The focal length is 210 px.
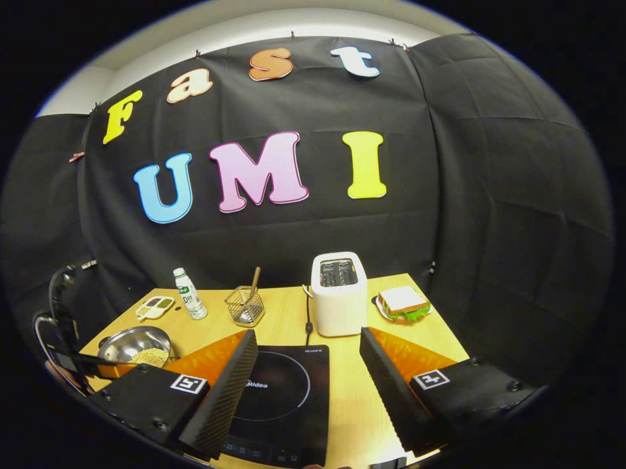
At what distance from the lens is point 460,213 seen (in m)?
0.744

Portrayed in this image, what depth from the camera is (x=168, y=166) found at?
72.1cm

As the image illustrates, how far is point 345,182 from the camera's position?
800mm

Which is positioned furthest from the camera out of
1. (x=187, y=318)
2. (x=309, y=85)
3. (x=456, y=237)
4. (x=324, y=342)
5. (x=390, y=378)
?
(x=456, y=237)

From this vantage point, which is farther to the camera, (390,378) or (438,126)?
(438,126)

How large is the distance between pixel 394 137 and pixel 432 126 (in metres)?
0.251

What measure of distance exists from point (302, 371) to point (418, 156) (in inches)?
37.95

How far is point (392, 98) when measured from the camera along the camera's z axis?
0.707 meters

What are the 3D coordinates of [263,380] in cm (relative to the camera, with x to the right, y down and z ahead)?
(-9.1, 31.0, 29.3)

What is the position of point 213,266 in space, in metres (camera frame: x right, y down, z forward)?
(-0.457, 0.164, 0.878)

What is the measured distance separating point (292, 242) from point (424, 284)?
0.728 m

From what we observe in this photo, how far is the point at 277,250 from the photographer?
0.868 m

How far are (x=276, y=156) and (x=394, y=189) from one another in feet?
1.655

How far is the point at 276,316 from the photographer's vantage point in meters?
0.590

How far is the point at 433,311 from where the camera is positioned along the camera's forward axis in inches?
18.88

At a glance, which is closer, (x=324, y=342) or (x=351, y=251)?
(x=324, y=342)

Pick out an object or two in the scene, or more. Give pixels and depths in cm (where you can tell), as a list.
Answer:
- cooktop (278, 391): 26.5 cm
- pot (139, 345)
- plate (381, 309): 52.9 cm

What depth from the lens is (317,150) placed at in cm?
76.1
